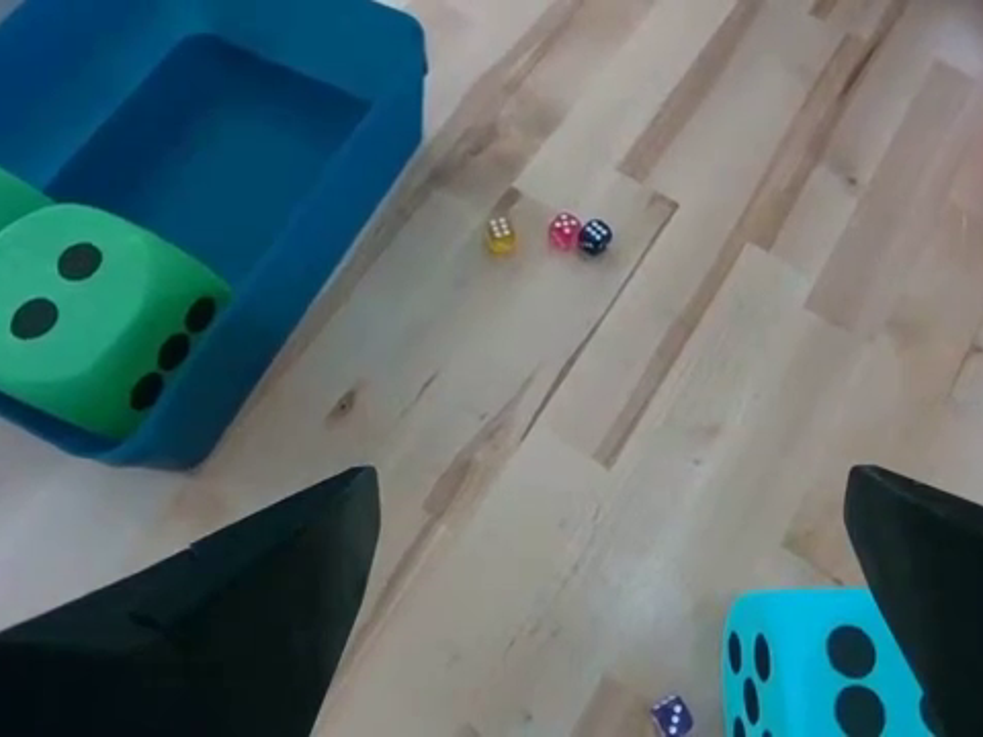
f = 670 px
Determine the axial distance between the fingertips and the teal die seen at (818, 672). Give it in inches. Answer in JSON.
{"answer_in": 3.1}
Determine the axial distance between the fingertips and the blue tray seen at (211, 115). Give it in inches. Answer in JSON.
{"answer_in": 12.4}
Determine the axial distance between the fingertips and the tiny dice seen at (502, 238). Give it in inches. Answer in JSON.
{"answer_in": 10.4}
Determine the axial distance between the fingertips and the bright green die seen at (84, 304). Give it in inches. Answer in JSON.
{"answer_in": 5.9}
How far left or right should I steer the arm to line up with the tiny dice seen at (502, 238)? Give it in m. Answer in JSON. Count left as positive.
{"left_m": 0.040}
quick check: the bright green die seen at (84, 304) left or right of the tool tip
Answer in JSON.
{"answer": "left"}
